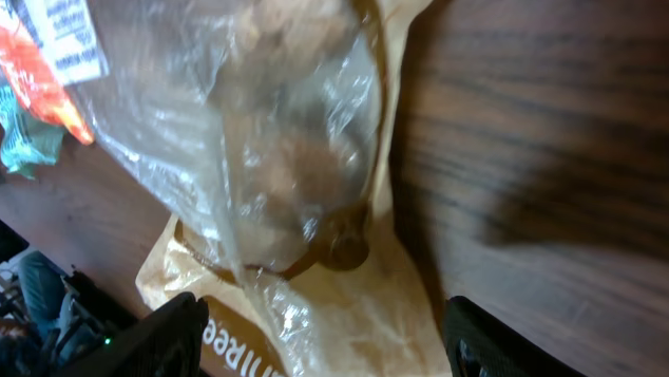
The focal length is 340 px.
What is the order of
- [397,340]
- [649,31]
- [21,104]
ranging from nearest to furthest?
1. [649,31]
2. [397,340]
3. [21,104]

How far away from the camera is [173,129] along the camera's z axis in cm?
10.4

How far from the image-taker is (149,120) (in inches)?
4.23

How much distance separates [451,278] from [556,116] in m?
0.063

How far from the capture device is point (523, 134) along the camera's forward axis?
0.270 feet

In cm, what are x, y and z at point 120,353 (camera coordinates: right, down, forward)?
(-3.9, 3.0, 6.2)

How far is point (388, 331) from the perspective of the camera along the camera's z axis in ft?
0.364

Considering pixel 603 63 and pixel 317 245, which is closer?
pixel 603 63

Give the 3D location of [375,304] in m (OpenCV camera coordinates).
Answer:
(0.013, 0.037, 0.110)

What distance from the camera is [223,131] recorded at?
9.7 cm

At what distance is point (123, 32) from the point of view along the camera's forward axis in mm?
101

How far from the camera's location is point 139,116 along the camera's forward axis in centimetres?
10.9

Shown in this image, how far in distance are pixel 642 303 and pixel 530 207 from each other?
0.036 m

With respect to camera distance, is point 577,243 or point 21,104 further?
point 21,104

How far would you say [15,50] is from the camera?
145 mm

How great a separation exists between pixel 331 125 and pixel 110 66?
0.076 metres

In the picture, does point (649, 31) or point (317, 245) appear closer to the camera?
point (649, 31)

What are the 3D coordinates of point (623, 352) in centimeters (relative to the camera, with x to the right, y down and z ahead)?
(8.2, 4.6, 9.7)

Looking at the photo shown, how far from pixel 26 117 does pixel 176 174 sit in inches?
5.83

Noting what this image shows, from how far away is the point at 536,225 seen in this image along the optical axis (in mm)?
92

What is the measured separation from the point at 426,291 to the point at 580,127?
0.077 meters

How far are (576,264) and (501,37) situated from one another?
6.3 cm

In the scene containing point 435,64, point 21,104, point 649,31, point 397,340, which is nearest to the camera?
point 649,31
